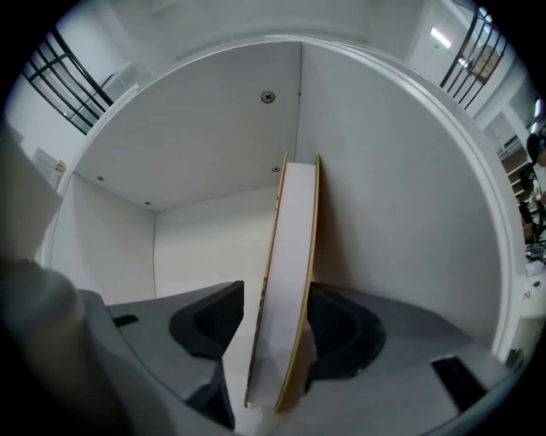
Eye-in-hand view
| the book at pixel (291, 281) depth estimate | 3 in |
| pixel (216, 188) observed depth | 10 in |
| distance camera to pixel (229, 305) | 3 in |
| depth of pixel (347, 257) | 3 in |
